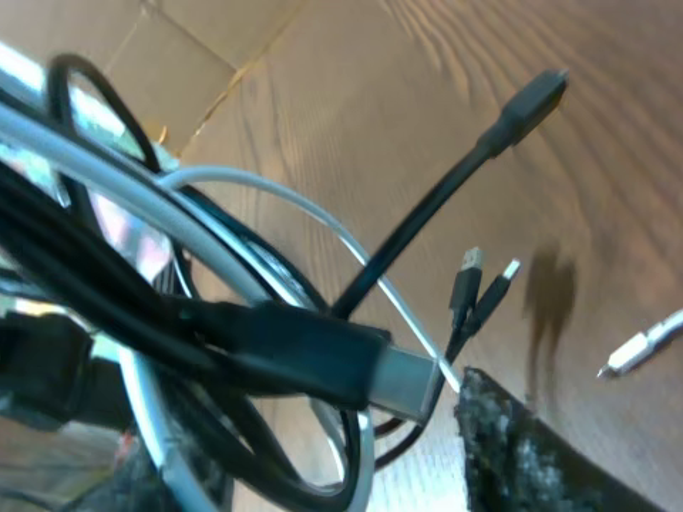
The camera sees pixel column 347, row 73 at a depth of 52 cm.
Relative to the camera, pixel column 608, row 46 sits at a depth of 28 cm.
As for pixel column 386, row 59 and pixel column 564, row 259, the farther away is pixel column 386, row 59.
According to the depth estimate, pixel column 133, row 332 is 9 cm from the camera.
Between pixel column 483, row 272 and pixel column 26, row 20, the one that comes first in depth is pixel column 483, row 272.
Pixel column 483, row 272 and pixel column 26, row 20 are 81 cm apart.
